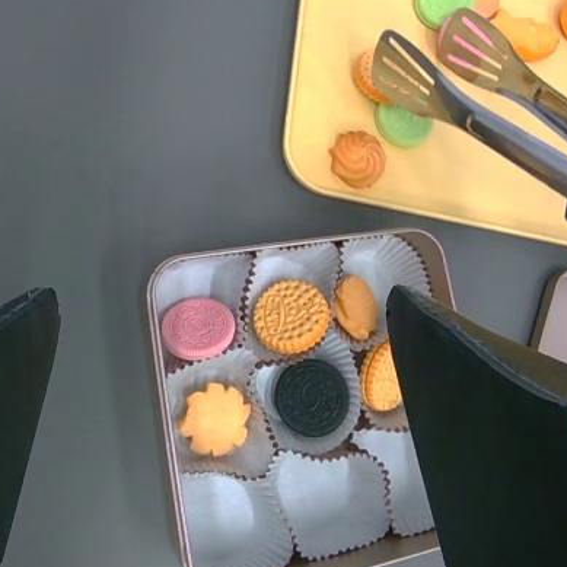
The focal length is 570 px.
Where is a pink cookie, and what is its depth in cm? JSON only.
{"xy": [198, 328], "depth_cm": 33.8}
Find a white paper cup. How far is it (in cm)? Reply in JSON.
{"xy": [327, 497], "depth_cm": 33.9}
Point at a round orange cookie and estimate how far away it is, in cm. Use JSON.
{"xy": [292, 317], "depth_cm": 35.0}
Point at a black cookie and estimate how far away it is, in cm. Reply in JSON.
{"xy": [311, 397], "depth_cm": 34.9}
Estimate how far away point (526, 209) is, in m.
0.436
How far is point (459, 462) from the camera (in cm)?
10.3
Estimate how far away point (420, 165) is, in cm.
42.0
